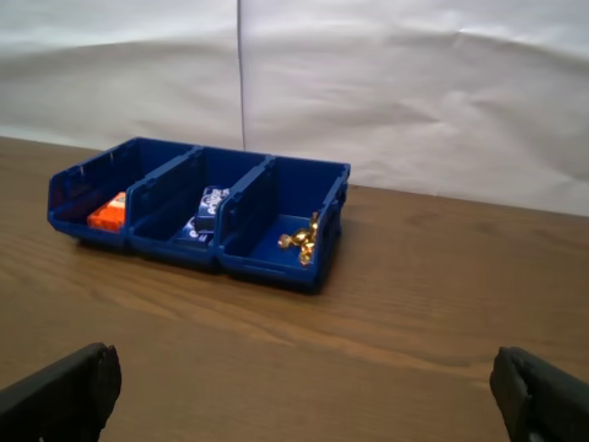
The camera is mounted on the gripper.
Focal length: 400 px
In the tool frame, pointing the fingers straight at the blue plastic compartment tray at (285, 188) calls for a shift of 37 millimeters to the left and 120 millimeters down.
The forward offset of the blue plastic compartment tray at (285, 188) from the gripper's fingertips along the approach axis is 381 millimeters.
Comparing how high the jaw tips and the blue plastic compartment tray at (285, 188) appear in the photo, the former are lower.
